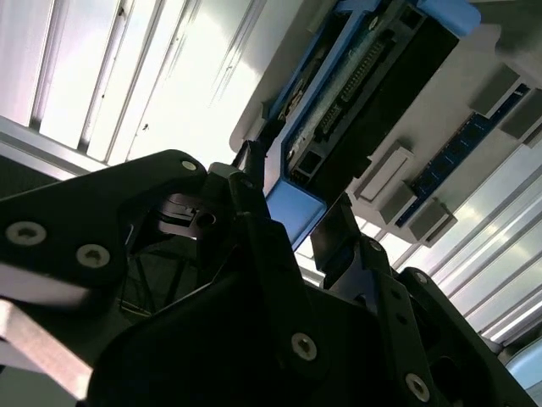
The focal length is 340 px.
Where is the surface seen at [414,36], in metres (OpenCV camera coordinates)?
(0.044, -0.051, 0.102)

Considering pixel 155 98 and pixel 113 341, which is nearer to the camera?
pixel 113 341

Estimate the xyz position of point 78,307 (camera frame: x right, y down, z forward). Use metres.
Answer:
(-0.035, 0.019, 0.061)

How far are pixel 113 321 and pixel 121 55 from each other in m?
0.240

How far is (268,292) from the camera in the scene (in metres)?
0.071

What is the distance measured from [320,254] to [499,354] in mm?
413

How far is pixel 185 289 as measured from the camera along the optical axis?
1.380 metres

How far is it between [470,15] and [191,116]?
0.712 feet

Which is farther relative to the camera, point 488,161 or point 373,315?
point 488,161

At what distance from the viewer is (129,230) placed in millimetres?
86

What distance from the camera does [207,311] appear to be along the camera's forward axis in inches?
2.81

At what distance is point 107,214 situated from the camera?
7.4 cm

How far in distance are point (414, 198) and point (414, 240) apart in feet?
0.222

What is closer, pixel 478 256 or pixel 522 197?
pixel 522 197

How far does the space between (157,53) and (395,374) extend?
25.5 centimetres

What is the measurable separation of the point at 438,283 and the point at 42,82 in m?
0.416

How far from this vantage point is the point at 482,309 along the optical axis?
38.1 cm

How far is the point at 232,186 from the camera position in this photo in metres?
0.109

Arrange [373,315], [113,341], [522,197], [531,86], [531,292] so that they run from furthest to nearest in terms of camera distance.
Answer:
[531,292], [522,197], [531,86], [373,315], [113,341]

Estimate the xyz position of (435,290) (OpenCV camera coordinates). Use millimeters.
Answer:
(56, 30, 111)

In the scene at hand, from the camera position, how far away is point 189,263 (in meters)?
1.373

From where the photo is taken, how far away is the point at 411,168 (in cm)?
28.5

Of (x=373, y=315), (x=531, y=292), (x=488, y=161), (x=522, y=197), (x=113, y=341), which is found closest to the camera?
(x=113, y=341)
